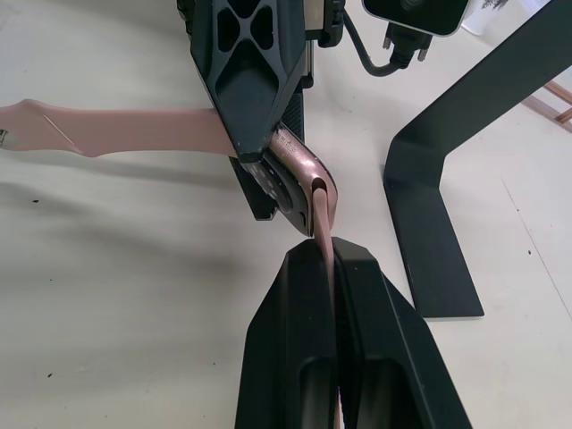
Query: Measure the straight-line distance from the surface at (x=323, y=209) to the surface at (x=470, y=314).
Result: 185 millimeters
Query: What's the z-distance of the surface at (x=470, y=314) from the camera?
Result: 222 millimeters
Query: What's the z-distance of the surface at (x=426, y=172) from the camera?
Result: 262 millimeters
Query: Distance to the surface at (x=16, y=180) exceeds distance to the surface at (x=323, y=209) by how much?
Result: 57 millimeters
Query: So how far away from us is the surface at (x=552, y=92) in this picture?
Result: 440 millimeters
